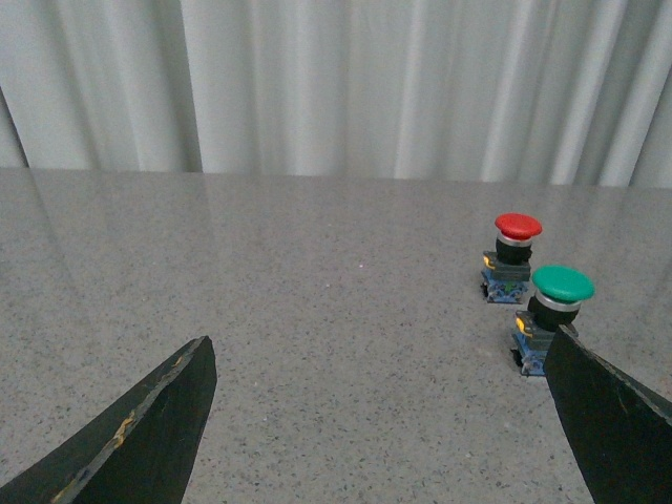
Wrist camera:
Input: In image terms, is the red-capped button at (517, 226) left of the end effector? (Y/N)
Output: N
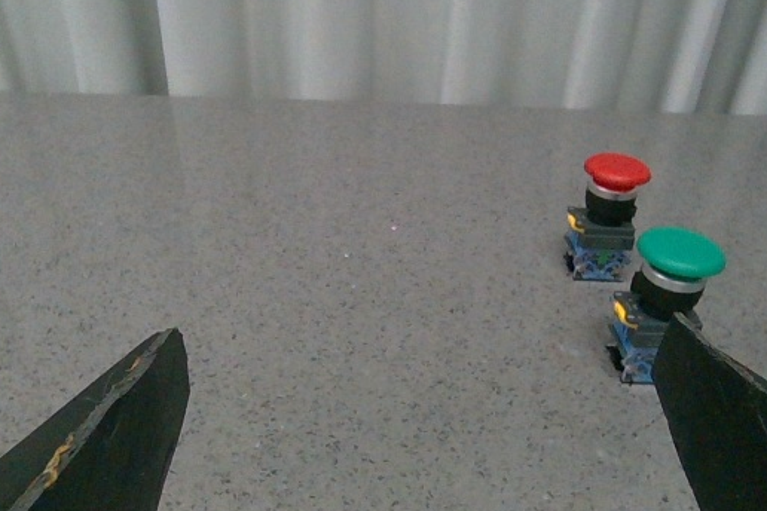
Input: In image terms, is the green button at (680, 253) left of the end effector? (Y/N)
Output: N
